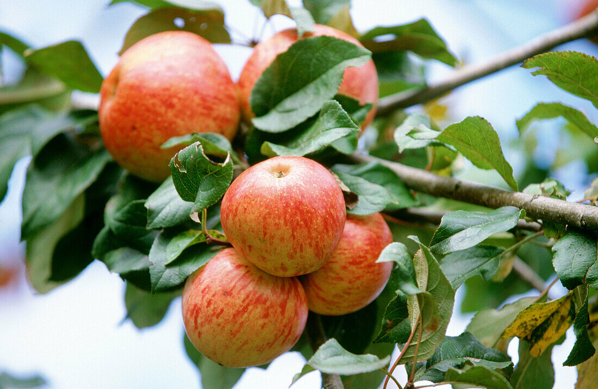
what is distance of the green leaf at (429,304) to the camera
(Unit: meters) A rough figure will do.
Roughly 0.30 m
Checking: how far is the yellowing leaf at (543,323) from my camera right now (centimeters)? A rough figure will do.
Roughly 35 cm
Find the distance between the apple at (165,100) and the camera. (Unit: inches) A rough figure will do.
Roughly 15 in
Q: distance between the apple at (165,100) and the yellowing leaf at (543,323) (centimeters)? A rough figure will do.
Roughly 26 cm
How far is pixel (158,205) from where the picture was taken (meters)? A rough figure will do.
Roughly 0.34 m
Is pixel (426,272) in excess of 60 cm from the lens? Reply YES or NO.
NO
